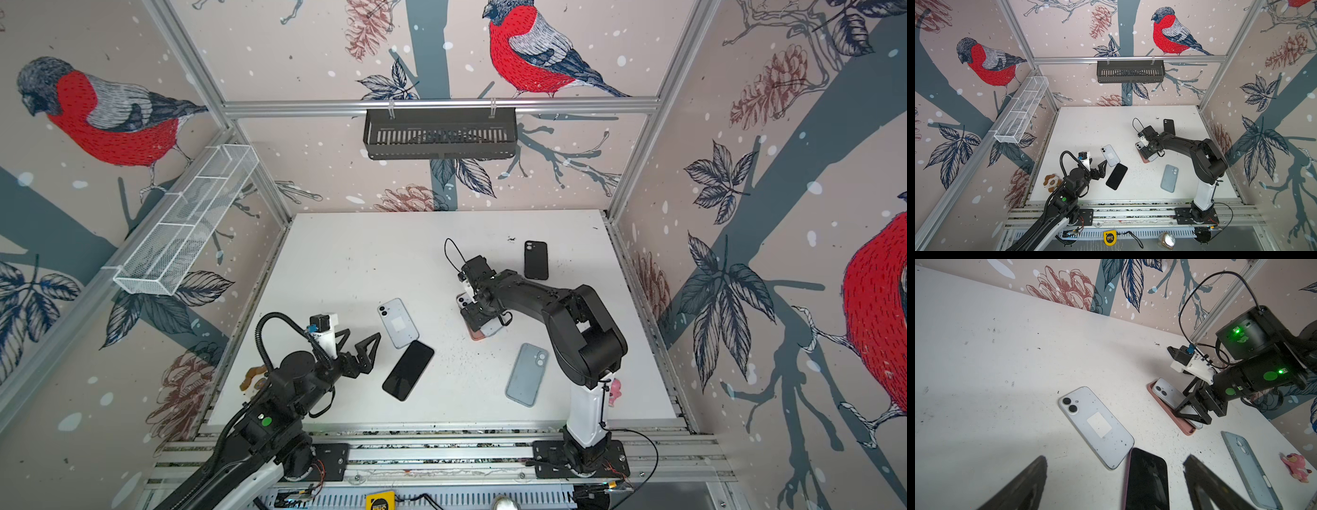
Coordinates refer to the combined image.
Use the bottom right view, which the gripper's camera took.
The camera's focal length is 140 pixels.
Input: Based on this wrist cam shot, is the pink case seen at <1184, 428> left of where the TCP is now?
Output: no
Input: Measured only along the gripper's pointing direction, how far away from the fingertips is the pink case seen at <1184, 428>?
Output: roughly 0.185m
